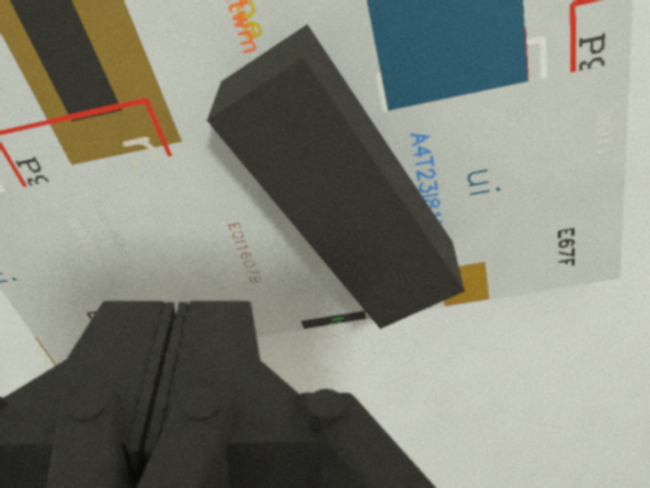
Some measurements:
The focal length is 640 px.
Q: distance from camera to the book at (202, 226) (inches)?
A: 7.2 inches
Q: How far is the block at (337, 178) from me, looking through this camera (inches)?
A: 5.8 inches
Q: Say the depth of the spot at (236, 14). In inches, please.
A: 5.8 inches
Q: What is the depth value of the spot at (89, 174) (inches)?
A: 6.8 inches
Q: How far does the camera sit from the spot at (126, 113) (inches)?
A: 6.4 inches
Q: Which sits further from the lens, the spot at (518, 106) or the spot at (540, 300)?
A: the spot at (540, 300)
Q: Does the spot at (602, 482) lie beyond 20 inches of the camera? Reply YES or NO.
A: NO
